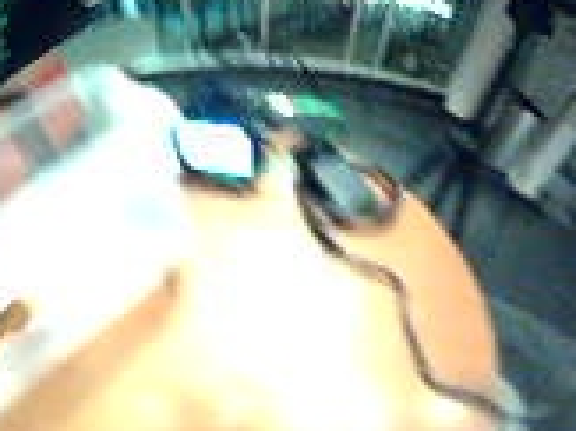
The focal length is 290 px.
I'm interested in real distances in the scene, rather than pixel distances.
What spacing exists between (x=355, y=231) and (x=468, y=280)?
175 mm

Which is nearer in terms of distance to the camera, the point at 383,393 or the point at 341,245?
the point at 383,393

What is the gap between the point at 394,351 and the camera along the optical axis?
275mm

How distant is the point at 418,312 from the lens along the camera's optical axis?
310 millimetres

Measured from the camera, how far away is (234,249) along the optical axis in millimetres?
354

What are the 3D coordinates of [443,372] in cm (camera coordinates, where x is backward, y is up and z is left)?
(-25.9, -16.7, -17.7)

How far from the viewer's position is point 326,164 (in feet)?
1.31

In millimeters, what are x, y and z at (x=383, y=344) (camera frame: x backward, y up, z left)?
(-280, -136, -105)

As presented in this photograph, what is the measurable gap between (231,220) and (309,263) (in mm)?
118

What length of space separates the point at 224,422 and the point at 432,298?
27.9cm

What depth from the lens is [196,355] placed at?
26.3cm

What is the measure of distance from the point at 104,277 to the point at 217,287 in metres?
0.13

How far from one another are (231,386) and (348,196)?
0.27 m

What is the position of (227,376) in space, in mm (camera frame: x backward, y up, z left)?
(-250, -156, 59)

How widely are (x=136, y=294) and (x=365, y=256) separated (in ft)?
0.94

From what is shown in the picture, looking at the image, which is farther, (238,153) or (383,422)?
(238,153)

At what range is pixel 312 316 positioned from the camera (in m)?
0.30

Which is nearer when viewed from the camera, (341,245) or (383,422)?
(383,422)

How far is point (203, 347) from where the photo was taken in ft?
0.88

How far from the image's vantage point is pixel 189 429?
0.21m

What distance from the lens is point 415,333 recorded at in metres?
0.28
